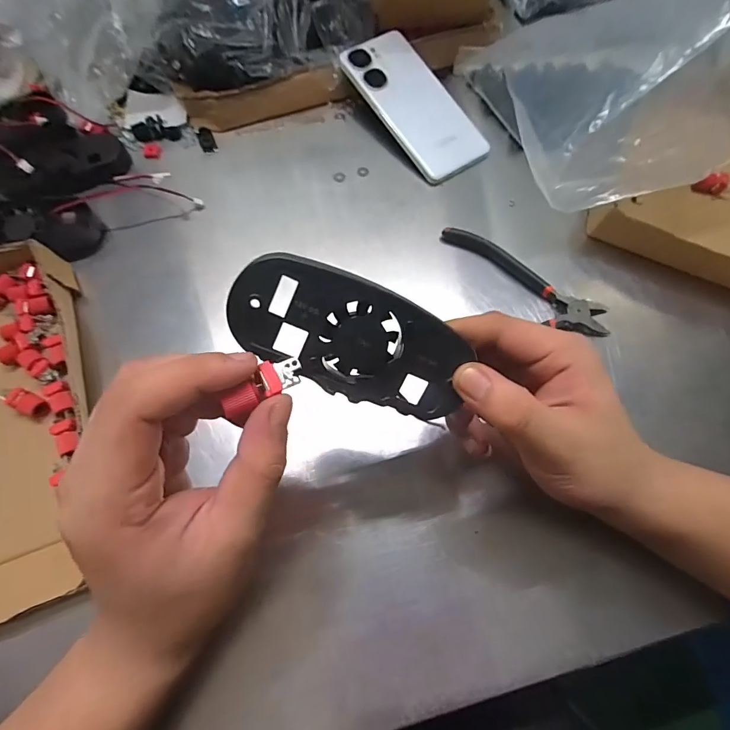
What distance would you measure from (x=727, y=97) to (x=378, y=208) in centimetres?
27.8

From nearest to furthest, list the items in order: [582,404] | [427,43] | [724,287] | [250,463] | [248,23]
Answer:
[250,463]
[582,404]
[724,287]
[248,23]
[427,43]

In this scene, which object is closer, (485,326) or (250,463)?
(250,463)

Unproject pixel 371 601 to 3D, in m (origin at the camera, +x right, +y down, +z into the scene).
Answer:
(0.005, 0.159, 0.265)

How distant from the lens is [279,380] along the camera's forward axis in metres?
0.161

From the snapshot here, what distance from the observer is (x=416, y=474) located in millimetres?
336

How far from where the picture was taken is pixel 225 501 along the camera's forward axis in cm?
15.5

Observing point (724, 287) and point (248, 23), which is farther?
point (248, 23)

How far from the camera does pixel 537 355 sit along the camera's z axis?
0.187 m

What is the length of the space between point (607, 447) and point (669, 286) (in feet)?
0.724

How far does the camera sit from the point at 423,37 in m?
0.457

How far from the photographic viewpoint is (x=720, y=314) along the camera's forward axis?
1.037 ft

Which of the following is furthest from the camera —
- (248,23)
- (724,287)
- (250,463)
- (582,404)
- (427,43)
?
(427,43)

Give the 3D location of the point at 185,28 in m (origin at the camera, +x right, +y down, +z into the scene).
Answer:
(-0.171, -0.320, 0.376)

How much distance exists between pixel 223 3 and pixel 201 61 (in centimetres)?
6.5

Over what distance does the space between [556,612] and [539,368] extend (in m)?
0.175

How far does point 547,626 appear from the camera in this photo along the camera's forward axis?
24.9 cm

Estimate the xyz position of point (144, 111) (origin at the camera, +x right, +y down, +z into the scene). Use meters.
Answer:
(-0.224, -0.257, 0.400)

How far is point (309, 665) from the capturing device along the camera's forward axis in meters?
0.251

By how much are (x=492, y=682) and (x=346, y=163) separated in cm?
41.8

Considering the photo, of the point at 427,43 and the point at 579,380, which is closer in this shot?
the point at 579,380

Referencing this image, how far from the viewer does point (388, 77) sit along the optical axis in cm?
38.7

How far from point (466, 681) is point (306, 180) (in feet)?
1.319
